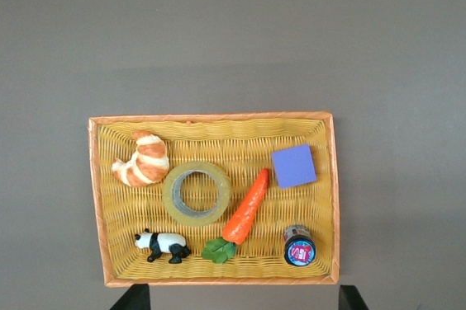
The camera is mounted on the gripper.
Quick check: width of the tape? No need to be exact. 0.12 m
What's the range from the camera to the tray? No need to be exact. 0.51 m
